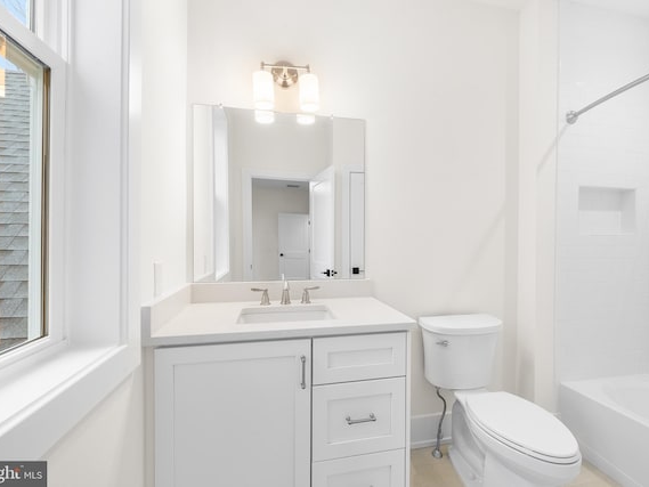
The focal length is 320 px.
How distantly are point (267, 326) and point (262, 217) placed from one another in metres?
0.71

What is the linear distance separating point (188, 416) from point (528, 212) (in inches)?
79.6

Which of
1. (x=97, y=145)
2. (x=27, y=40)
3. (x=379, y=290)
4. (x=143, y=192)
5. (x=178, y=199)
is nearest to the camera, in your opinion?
(x=27, y=40)

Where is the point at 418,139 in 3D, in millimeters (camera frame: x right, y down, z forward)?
(549, -607, 1828)

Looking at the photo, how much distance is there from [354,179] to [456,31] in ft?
3.64

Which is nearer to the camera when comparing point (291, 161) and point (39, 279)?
point (39, 279)

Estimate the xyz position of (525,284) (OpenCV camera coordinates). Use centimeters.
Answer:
(123, 25, 189)

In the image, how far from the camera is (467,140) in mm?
1887

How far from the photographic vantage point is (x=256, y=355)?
3.75 feet

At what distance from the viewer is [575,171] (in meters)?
1.90

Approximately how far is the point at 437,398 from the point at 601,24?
101 inches

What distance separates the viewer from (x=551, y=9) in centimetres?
183

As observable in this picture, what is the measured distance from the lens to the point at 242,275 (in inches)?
66.4

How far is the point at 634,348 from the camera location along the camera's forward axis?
1984 millimetres

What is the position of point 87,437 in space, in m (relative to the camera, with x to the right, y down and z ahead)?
(-0.54, 0.44, 0.74)

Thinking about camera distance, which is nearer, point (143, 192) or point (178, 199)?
point (143, 192)

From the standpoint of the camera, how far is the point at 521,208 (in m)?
1.92

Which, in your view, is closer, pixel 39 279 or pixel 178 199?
pixel 39 279

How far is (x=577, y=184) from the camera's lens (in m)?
1.90

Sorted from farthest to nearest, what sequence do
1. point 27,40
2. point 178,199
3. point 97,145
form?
point 178,199
point 97,145
point 27,40

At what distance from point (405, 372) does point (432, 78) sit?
163 centimetres

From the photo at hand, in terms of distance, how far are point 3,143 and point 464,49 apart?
216 centimetres

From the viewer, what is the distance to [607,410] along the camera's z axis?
158cm
